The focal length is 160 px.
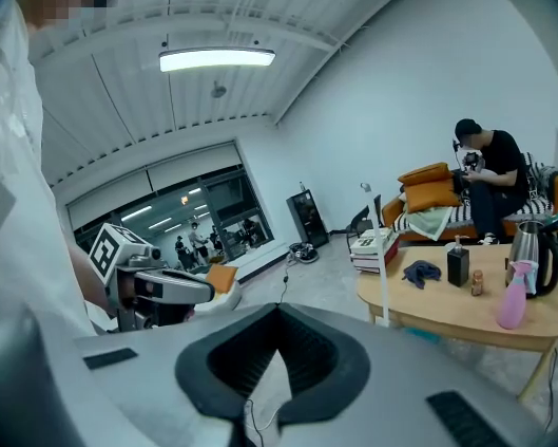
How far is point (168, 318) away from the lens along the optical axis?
19.8 centimetres

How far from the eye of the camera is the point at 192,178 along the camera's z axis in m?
2.612

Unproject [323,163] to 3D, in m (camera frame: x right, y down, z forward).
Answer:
(0.786, -1.070, 2.685)

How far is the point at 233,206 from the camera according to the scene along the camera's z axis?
2925mm

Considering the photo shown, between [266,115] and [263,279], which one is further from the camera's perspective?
[266,115]

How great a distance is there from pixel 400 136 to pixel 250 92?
231.9 centimetres

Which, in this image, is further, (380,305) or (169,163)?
(169,163)

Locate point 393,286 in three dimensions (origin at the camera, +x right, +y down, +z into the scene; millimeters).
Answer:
(499, 274, 578)

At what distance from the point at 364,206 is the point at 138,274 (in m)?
2.697

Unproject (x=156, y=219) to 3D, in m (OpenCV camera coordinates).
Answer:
(-2.175, -0.079, 2.443)

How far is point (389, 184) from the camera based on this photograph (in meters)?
1.881

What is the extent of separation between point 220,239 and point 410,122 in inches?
129.46

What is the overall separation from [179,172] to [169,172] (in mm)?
185

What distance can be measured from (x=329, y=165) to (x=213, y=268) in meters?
2.489

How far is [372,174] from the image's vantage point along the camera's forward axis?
203.9 cm

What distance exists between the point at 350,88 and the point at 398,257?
2301 millimetres

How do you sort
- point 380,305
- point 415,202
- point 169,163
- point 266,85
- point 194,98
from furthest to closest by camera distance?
point 169,163
point 266,85
point 194,98
point 415,202
point 380,305

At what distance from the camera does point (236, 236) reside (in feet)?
9.601

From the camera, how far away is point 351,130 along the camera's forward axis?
2.015 m

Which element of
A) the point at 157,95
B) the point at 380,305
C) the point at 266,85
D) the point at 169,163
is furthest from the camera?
the point at 169,163

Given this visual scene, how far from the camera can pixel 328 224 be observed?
3.190 metres

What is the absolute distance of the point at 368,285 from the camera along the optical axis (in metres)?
0.675

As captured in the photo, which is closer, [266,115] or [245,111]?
[245,111]
